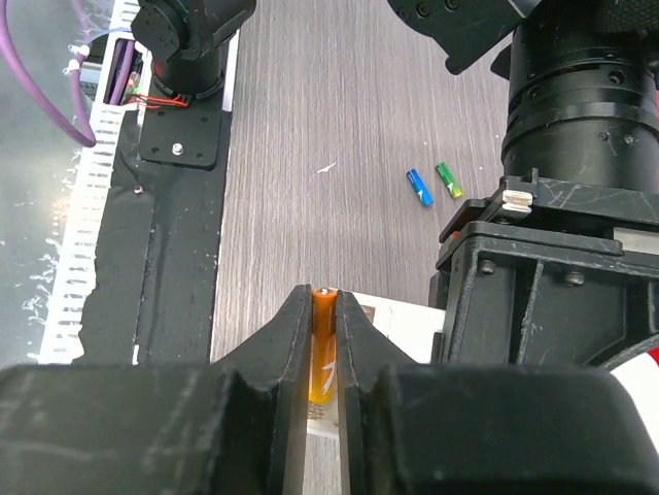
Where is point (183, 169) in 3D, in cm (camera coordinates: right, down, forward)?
(-14.0, -7.3, 38.1)

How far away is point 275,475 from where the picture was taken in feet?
0.221

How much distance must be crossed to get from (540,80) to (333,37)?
366 mm

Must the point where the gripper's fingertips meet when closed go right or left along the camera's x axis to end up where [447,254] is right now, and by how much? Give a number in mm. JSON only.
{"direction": "right", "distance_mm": 51}

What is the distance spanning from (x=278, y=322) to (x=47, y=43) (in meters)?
0.443

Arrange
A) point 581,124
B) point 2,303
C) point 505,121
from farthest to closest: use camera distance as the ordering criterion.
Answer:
point 505,121 > point 2,303 > point 581,124

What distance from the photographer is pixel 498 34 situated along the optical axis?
0.546ft

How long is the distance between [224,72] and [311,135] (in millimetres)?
113

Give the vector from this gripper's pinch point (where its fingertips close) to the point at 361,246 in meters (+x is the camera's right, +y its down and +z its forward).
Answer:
(0.034, -0.018, 0.255)

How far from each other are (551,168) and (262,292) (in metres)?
0.271

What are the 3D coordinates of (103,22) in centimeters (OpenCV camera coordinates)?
(-23.3, -23.0, 40.9)

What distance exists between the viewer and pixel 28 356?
1.015 feet

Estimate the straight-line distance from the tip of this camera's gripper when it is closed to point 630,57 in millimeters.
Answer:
147

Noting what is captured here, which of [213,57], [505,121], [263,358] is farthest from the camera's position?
[505,121]

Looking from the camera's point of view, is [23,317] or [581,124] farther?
[23,317]

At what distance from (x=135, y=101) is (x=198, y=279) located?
187mm

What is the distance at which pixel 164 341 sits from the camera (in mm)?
336

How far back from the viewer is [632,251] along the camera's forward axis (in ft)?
0.424

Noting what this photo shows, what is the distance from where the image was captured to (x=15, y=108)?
0.361 m

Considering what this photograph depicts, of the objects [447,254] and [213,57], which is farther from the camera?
[213,57]

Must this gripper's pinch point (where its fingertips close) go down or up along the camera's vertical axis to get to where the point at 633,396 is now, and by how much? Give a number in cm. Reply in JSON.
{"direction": "down", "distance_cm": 3.3}

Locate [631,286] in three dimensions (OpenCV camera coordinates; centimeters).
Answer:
(10.1, 1.3, 13.4)

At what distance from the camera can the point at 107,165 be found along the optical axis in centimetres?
36.5

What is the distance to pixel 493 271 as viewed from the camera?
13.6 cm

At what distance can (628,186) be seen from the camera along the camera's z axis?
13.9 centimetres
